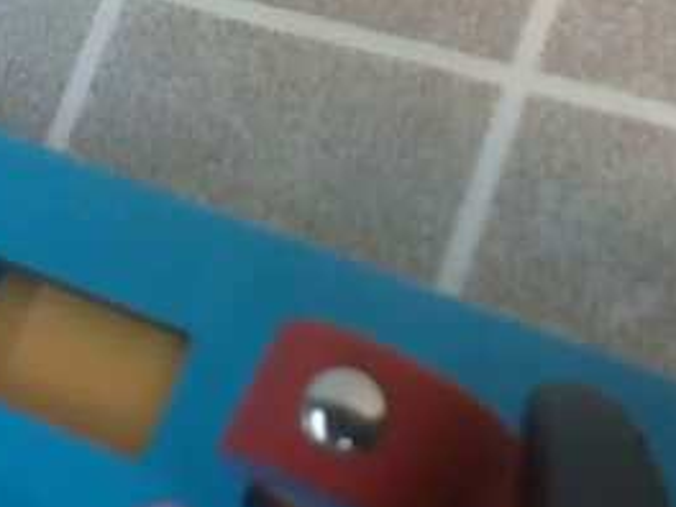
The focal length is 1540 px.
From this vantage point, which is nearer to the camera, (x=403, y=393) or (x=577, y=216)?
(x=403, y=393)

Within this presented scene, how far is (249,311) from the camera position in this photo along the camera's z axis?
0.516ft

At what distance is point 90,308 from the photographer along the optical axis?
16.1 cm

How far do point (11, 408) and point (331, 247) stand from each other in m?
0.038

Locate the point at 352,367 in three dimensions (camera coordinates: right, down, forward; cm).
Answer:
(0.1, 0.9, 12.2)

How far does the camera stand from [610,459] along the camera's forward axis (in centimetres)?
10.1

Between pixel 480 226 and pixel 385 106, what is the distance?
17 millimetres

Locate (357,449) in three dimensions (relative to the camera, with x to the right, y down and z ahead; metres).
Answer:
(0.001, 0.015, 0.122)

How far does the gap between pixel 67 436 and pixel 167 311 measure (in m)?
0.016

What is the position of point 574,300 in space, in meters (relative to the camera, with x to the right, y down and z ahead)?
(0.024, 0.005, 0.161)

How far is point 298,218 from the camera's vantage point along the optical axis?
0.167 meters

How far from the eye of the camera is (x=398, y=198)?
16.7 cm

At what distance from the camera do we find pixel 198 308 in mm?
158

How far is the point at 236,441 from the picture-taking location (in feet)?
0.408

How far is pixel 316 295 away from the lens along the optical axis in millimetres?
157

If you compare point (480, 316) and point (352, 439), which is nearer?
point (352, 439)

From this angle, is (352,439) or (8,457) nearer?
(352,439)

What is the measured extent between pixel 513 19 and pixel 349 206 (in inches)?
1.09

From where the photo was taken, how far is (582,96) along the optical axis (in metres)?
0.167

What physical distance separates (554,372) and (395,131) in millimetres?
33
